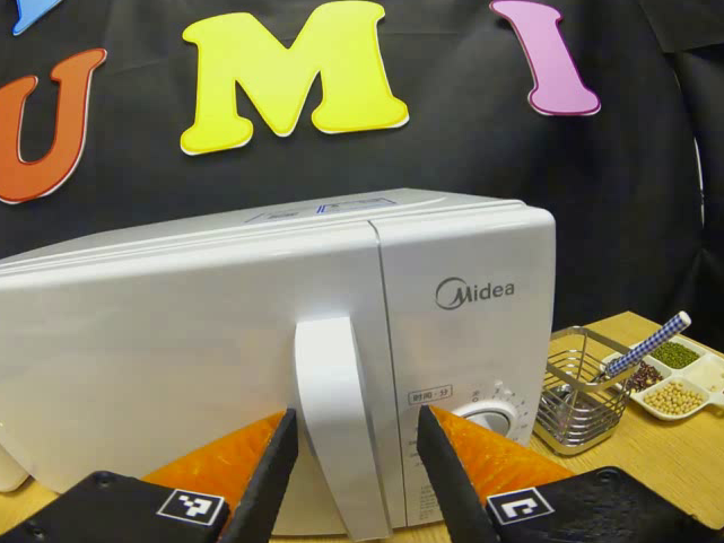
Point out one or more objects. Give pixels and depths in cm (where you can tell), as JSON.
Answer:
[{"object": "glossy white divided dish", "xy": [688, 384]}, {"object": "plastic-looking door handle", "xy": [334, 440], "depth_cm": 10.5}, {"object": "shiny metal wire basket", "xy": [575, 396]}, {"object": "microwave", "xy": [186, 350], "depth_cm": 11.8}]

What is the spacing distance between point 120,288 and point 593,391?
296 mm

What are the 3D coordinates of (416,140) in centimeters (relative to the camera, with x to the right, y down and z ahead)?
(8.0, -21.7, 49.1)

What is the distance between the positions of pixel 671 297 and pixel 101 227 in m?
1.07

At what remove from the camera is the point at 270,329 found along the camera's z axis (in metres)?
0.12

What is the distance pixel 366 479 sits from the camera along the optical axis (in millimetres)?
113

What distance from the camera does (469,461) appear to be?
9.6 centimetres

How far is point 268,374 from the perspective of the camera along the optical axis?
0.12 metres

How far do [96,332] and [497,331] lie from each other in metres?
0.16

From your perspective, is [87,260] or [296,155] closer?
[87,260]

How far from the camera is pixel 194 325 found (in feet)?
0.38

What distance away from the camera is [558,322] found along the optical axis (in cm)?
55.6

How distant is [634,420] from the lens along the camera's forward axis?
247 mm

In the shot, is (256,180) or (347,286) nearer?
(347,286)

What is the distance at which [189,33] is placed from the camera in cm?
41.4

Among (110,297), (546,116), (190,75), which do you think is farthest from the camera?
(546,116)

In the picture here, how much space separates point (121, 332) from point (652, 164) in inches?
31.30

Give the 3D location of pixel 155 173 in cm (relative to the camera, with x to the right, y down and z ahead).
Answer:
(-30.3, -15.9, 44.7)
